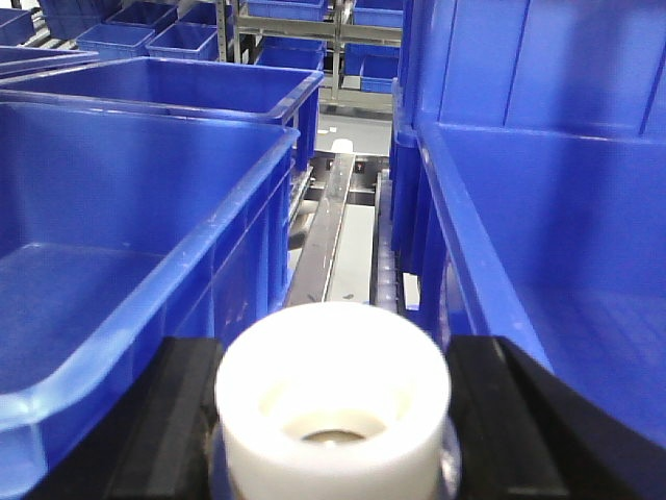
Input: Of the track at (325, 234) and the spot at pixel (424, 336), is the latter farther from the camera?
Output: No
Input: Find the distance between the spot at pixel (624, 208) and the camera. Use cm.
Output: 50.9 centimetres from the camera.
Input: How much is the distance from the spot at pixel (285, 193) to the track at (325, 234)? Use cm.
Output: Best guess: 16.1 centimetres.
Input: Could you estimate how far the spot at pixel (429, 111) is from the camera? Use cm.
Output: It's roughly 53.4 centimetres from the lens.
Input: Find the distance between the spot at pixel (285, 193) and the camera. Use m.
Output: Somewhere near 0.484 metres.
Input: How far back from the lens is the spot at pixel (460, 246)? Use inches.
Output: I'd estimate 10.1 inches.
